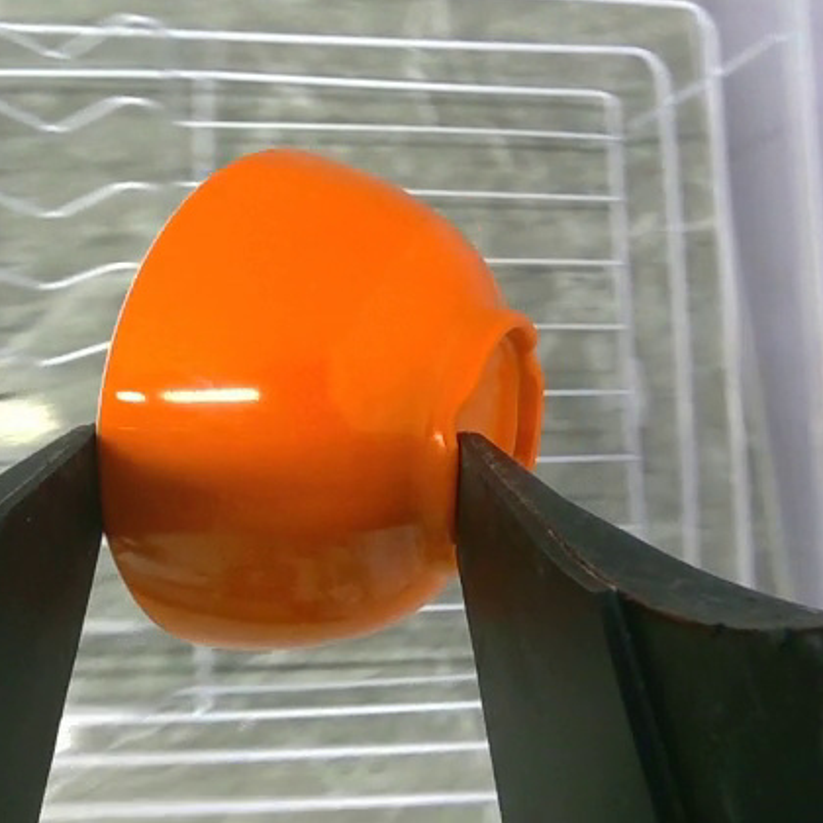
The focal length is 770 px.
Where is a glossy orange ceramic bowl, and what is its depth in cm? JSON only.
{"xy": [314, 332], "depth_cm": 13.6}
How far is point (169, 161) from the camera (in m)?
0.36
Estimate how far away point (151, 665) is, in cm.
33.5
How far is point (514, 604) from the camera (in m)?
0.10
